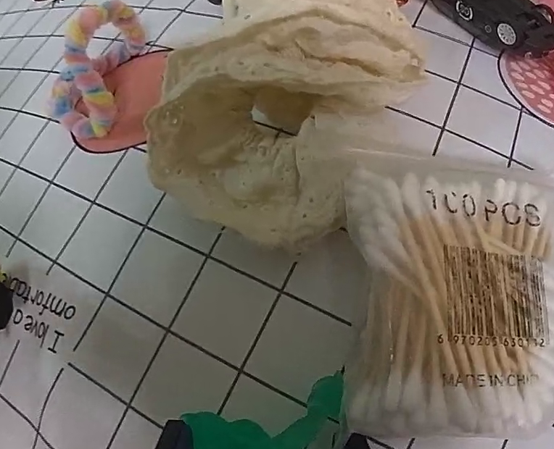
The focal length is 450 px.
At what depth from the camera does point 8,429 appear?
0.14 meters

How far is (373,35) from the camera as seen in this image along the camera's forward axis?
0.14 metres

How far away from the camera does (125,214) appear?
169 mm

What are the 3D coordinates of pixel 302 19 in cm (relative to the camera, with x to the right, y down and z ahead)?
(0.8, -6.5, 12.9)

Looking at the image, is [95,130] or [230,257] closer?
[230,257]

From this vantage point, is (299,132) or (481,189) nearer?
(481,189)

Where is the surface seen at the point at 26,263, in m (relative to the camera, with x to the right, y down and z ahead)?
(-0.105, 0.012, 0.167)

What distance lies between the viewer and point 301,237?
0.467 feet

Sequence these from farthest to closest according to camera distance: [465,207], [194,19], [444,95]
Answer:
1. [194,19]
2. [444,95]
3. [465,207]

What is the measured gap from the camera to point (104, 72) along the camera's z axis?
0.679 feet

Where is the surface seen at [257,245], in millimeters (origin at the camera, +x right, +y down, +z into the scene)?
(-7, 7, 155)

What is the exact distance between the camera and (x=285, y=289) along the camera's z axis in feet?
0.48

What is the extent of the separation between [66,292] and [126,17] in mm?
125

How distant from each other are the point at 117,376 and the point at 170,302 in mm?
32

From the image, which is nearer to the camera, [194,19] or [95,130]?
[95,130]

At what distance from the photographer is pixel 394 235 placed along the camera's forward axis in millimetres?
119

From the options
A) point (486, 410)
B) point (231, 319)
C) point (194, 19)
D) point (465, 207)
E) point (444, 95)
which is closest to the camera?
point (486, 410)

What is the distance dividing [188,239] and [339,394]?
0.249 feet

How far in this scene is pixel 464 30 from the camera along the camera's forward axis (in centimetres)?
19.3

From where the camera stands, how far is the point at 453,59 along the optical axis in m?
0.18

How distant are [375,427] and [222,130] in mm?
106

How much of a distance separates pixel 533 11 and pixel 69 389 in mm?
250

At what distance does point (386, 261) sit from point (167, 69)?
0.09m
